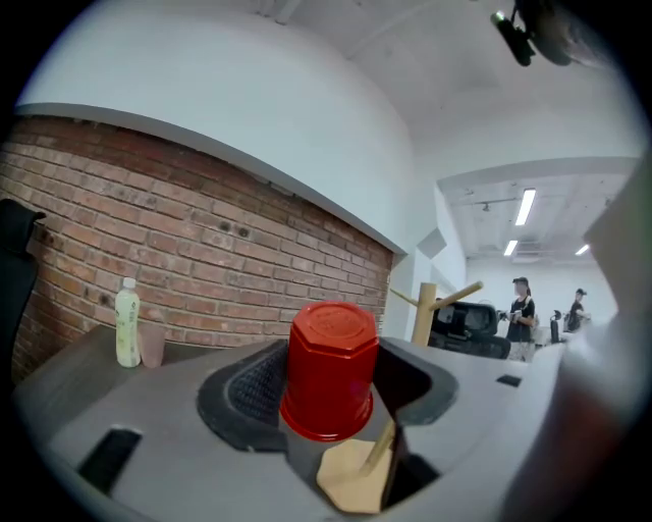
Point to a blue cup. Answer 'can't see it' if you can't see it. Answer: can't see it
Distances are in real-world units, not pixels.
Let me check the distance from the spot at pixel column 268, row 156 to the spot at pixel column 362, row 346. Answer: About 60.7 centimeters
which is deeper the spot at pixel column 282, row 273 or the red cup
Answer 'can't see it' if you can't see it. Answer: The spot at pixel column 282, row 273
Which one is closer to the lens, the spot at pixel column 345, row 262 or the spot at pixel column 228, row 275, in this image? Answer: The spot at pixel column 228, row 275
